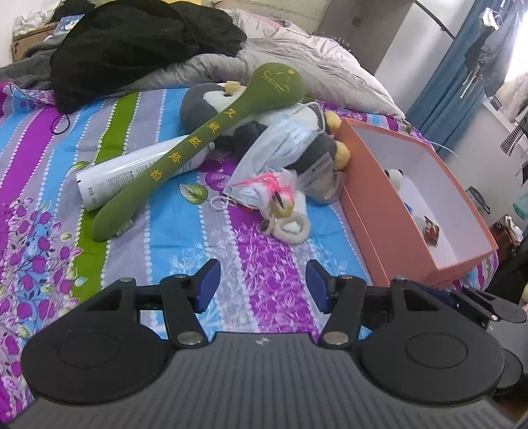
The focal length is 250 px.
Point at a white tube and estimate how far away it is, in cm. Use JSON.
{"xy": [99, 182], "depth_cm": 28.0}
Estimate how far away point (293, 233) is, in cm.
38.1
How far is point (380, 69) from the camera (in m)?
1.632
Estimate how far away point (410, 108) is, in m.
2.087
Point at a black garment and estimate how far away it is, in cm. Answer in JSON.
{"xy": [123, 41], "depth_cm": 37.1}
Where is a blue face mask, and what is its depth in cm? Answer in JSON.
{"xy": [281, 145], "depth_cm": 38.3}
